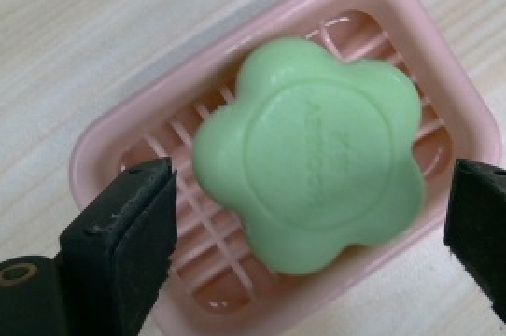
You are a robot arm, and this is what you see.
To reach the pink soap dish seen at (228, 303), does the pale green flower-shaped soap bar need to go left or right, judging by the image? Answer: left
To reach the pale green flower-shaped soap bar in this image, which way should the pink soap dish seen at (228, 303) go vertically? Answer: up
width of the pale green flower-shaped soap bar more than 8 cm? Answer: no
